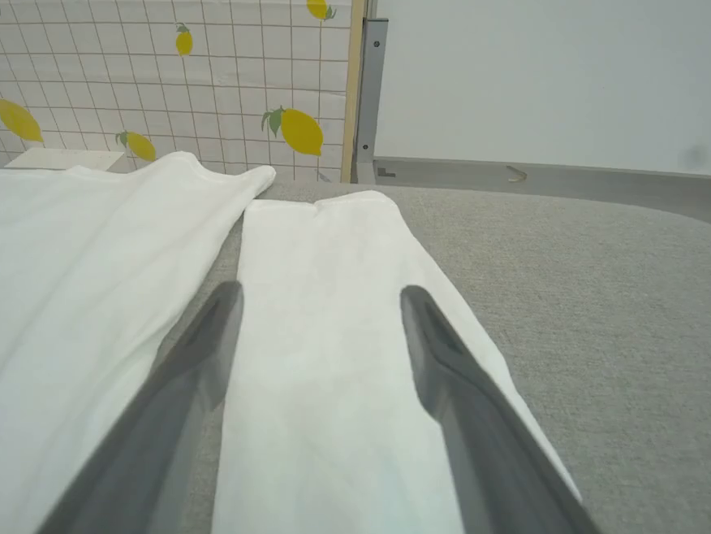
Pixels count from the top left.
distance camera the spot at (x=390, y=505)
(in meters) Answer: 0.125
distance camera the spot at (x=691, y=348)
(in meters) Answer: 0.196
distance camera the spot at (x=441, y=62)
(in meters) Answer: 0.861
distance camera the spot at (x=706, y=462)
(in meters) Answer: 0.151
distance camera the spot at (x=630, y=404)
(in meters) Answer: 0.166
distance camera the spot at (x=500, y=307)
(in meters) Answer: 0.202
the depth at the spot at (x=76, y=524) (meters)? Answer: 0.047
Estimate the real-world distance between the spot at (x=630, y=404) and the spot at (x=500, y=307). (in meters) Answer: 0.061
